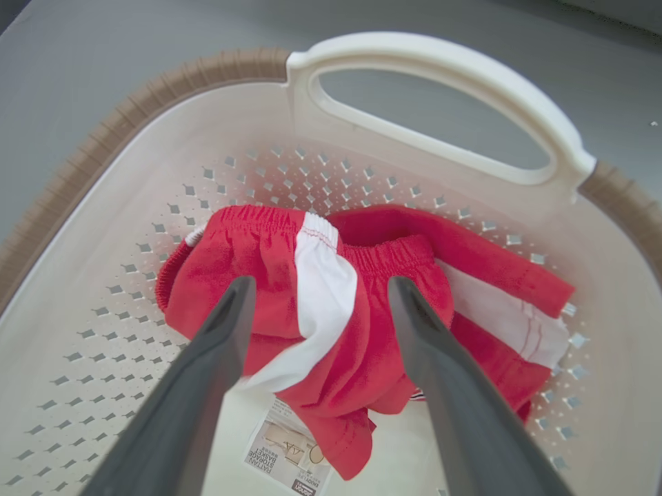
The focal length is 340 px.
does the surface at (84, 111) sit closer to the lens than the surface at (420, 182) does Nope.
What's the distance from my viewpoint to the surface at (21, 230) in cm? 12.9 cm.
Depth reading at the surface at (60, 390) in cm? 18.1 cm.
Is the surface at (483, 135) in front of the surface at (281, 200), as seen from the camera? Nope.
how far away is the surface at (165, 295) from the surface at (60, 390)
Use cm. 7.7 cm.
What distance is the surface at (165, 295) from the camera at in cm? 20.8 cm.
